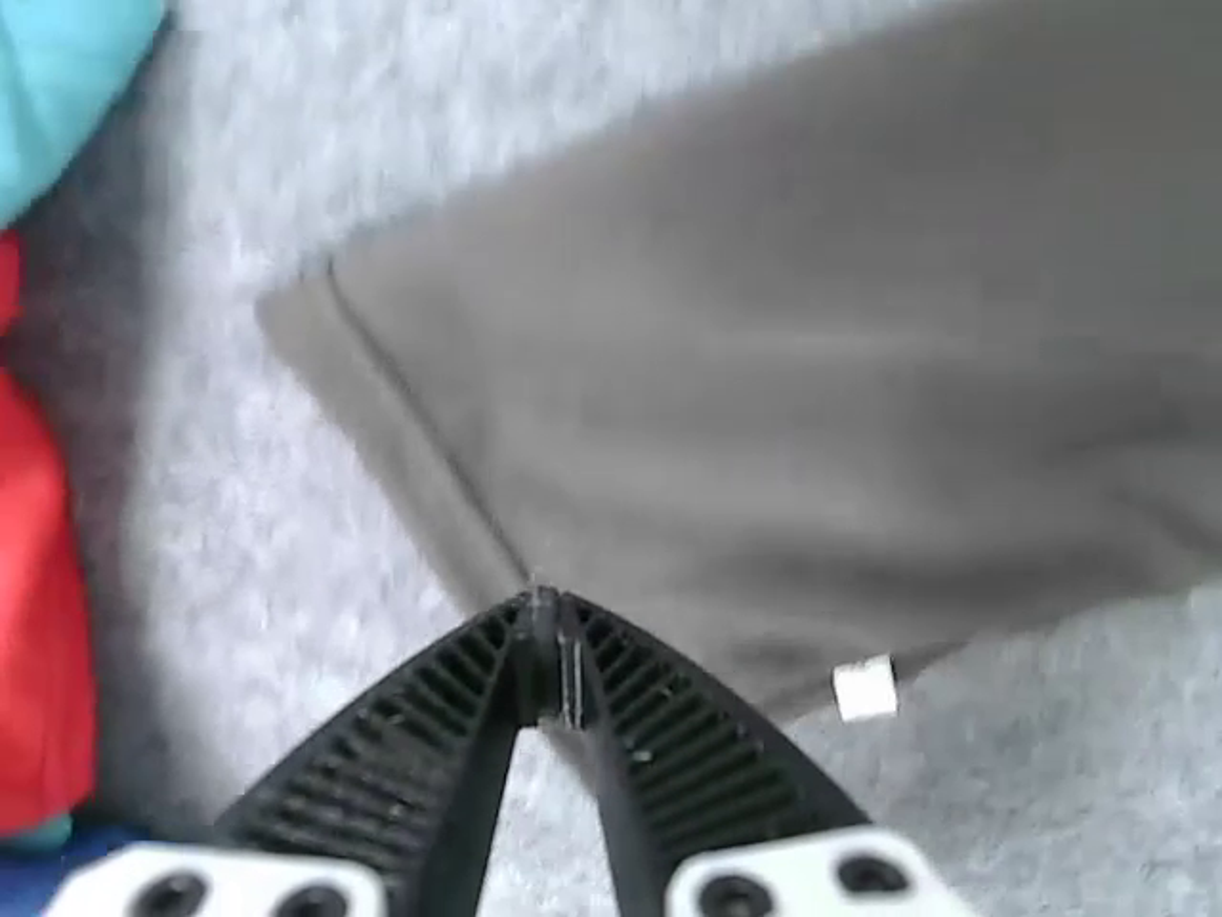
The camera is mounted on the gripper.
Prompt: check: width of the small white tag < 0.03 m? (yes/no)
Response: yes

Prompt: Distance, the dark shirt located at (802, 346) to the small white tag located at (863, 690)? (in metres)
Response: 0.100 m

